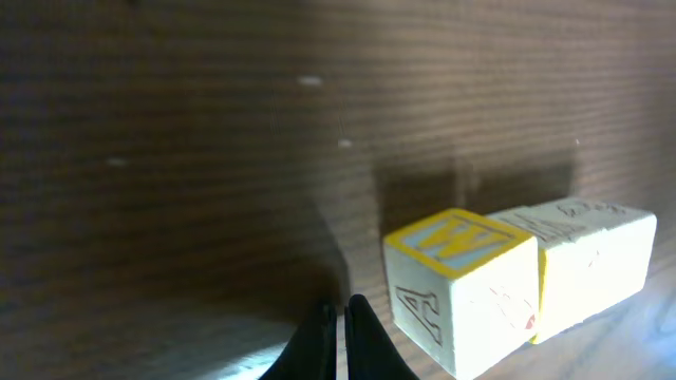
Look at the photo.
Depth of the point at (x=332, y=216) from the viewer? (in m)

The depth is 0.093 meters.

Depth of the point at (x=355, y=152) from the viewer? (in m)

The depth is 0.092 meters.

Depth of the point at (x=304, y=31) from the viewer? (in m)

The depth is 0.079 meters.

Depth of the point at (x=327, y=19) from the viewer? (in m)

The depth is 0.081 meters.

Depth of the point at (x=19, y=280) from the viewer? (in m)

The depth is 0.064 meters.

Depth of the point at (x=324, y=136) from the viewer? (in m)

The depth is 0.087 meters.

